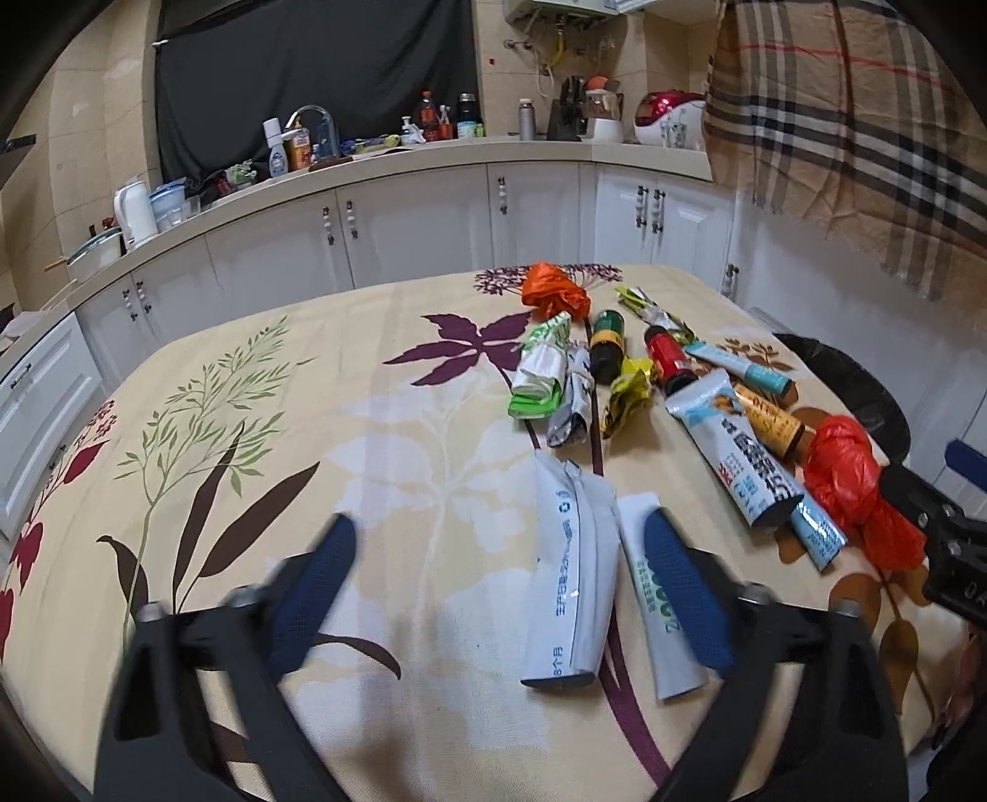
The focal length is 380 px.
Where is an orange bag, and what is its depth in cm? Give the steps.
Position in the image: (546, 288)
Opposite edges: (526, 274), (584, 319)
Span in pixels = √((584 - 526)² + (319 - 274)²) = 73 px
Real span ≈ 6.1 cm
Depth = focal length · real span / span in pixels = 380 · 6.1 / 73 = 31.8 cm
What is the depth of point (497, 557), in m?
0.15
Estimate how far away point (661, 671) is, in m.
0.10
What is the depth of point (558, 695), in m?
0.10
